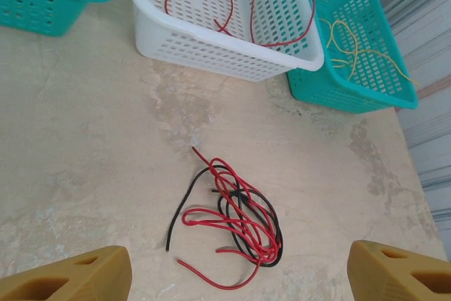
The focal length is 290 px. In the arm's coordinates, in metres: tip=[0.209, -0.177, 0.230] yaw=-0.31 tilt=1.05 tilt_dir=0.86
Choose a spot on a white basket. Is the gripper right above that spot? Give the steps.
White basket: pixel (282, 4)
Going straight down, the gripper lands at: (97, 280)
Gap right in the picture ≈ 0.169 m
Gap up in the picture ≈ 0.396 m
Picture right, in the arm's axes = (cos(yaw), sin(yaw)) = (cos(-0.31), sin(-0.31)) = (0.952, -0.305)
Picture up, in the arm's axes = (-sin(yaw), cos(yaw)) = (0.305, 0.952)
Move = gap right × picture right + gap up × picture up = 0.169 × (0.952, -0.305) + 0.396 × (0.305, 0.952) = (0.282, 0.325) m
Target = tip + move = (0.209, -0.177) + (0.282, 0.325) = (0.491, 0.148) m
Length of the move = √(0.282² + 0.325²) = 0.430 m
Lined up (within 0.02 m)? 0.430 ≥ 0.02, so no
